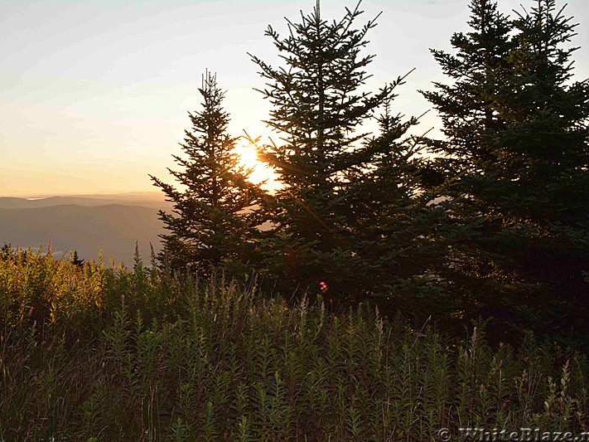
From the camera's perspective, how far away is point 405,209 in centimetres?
1059

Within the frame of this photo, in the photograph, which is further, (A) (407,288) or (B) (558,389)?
(A) (407,288)

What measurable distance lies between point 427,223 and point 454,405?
6043mm

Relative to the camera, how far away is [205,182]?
17.7 meters

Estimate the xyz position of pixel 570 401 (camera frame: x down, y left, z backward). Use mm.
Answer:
(1379, -2104, -3559)

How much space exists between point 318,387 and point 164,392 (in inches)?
56.0

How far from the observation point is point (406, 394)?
4365 mm

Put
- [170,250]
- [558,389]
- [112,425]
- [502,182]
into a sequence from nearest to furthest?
[112,425] → [558,389] → [502,182] → [170,250]

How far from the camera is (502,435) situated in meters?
3.57

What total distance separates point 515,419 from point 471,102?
1212 cm

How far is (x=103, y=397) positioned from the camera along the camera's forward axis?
3.91 metres

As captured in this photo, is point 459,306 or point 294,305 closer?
point 294,305

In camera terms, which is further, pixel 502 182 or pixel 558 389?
pixel 502 182

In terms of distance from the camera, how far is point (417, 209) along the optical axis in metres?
10.7

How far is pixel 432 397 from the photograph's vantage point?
419 cm

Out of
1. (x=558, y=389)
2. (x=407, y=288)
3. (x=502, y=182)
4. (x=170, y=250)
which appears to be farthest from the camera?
(x=170, y=250)

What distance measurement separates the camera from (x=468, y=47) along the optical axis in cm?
1473

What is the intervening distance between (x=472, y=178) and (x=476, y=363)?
7.85 metres

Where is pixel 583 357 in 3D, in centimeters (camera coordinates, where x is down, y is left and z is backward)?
(207, -438, -707)

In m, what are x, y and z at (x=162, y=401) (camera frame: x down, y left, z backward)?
(1.62, 1.18, -4.09)

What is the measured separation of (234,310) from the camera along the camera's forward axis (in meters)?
5.43

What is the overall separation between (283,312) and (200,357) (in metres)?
2.14

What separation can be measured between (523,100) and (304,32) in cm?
588
